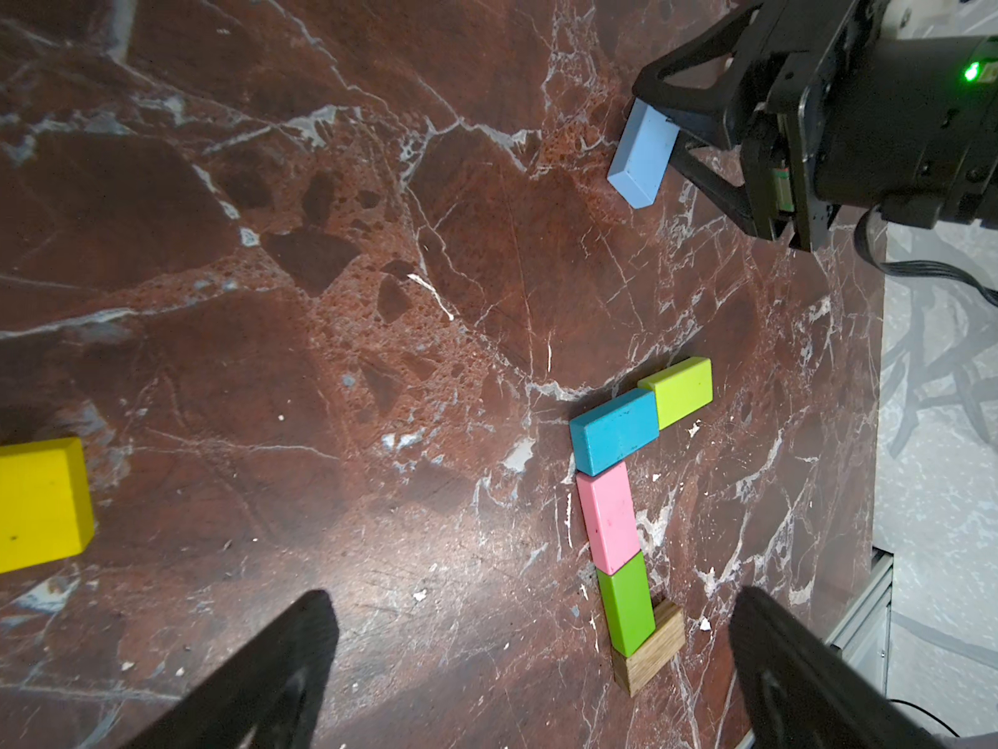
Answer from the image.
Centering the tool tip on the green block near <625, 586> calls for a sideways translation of 58 millimetres to the right.
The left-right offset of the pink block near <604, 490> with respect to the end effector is 41 millimetres to the right.
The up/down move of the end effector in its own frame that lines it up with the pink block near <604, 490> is 80 millimetres down.
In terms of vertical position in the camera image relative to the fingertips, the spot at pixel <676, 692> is further down.
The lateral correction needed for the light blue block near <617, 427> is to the right.
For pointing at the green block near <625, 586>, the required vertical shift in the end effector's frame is down.
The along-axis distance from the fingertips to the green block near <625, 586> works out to 116 millimetres.
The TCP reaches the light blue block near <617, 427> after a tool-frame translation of 49 millimetres to the right, 50 millimetres down and 144 millimetres forward.
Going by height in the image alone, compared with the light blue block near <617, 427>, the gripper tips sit lower.
